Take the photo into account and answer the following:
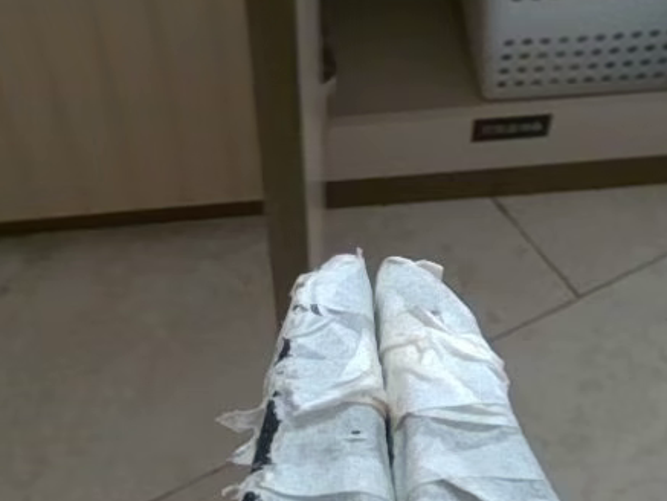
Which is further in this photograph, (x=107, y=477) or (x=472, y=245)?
(x=472, y=245)

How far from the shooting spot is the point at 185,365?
86.7 centimetres

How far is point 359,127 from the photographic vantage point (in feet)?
2.978

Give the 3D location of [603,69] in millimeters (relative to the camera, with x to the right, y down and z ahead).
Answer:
(250, -166, 957)

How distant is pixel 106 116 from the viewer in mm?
834

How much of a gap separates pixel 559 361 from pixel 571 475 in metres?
0.113

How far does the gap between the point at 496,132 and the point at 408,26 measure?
18.0 cm

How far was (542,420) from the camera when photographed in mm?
840

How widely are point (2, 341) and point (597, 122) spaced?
1.895ft

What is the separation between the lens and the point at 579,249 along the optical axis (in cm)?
95.7

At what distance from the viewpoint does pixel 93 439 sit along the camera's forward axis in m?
0.821

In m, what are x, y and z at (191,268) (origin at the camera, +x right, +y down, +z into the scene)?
(-0.135, 0.018, 0.940)

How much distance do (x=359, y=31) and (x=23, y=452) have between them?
534 millimetres

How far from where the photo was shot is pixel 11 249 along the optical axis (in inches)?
37.76

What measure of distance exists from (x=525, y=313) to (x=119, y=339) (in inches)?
14.49

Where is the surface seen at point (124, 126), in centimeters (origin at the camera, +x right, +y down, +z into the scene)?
(-17.7, -10.3, 84.5)

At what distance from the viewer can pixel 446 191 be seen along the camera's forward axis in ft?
3.242

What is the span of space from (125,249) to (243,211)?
12.0cm

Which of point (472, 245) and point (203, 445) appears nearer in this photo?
point (203, 445)

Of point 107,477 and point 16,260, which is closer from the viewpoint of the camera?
point 107,477

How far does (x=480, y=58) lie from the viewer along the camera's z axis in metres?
0.965
